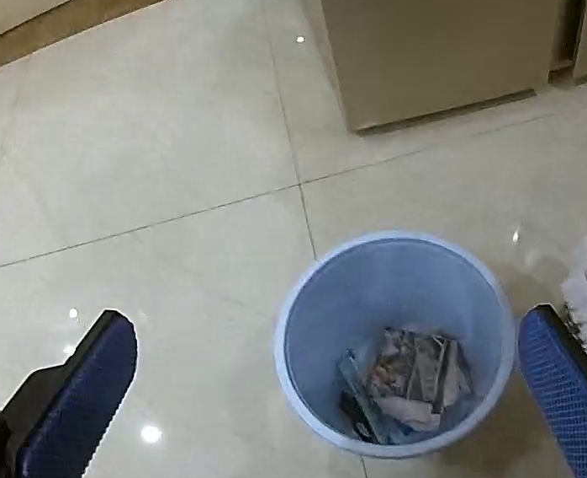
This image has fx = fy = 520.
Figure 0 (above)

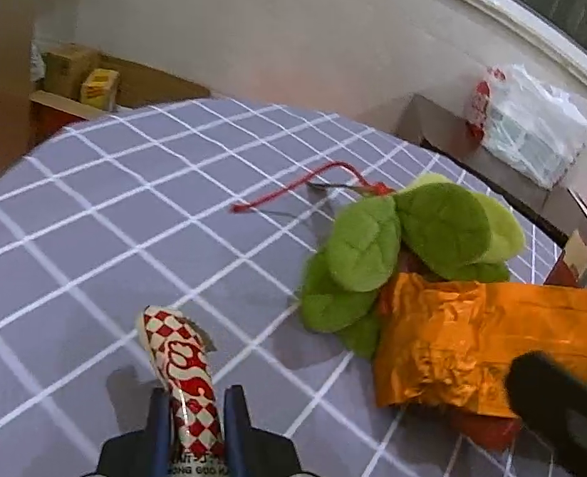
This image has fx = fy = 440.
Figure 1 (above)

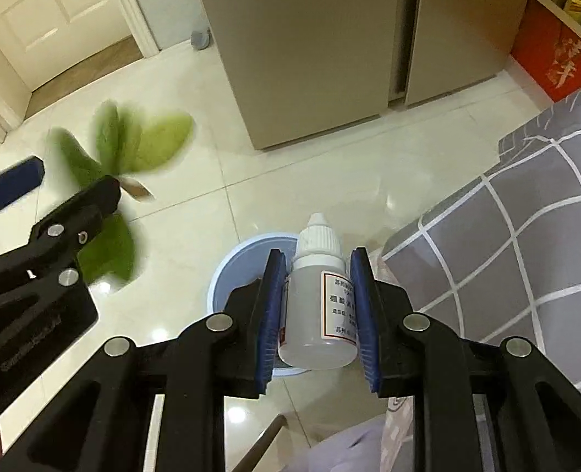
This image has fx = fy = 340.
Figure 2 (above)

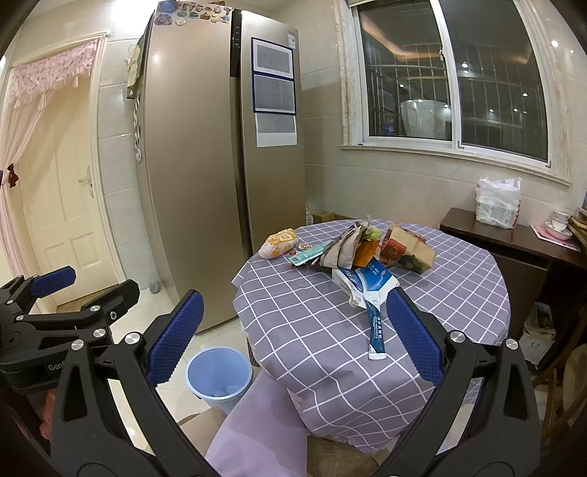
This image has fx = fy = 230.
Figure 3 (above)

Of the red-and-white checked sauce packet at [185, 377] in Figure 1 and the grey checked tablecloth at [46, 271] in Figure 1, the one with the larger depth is the grey checked tablecloth.
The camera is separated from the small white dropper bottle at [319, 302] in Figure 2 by 105mm.
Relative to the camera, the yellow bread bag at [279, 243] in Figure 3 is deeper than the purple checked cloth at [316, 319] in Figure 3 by 168mm.
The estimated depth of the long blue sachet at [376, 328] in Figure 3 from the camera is 253mm.
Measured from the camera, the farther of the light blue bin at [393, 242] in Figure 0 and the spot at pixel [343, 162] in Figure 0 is the spot at pixel [343, 162] in Figure 0.
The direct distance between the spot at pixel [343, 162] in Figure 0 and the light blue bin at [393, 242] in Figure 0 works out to 417mm.
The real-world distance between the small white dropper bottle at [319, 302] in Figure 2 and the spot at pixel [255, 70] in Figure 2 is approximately 695mm.
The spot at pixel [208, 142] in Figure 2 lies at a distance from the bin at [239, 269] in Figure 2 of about 553mm.
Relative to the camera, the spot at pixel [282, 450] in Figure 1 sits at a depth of 89mm.
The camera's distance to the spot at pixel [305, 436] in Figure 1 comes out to 147mm.
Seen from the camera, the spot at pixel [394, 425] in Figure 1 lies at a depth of 167mm.
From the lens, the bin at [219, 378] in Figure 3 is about 762mm away.
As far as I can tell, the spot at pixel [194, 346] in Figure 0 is 846mm from the camera.
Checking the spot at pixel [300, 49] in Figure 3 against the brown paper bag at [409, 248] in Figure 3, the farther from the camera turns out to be the spot at pixel [300, 49] in Figure 3.
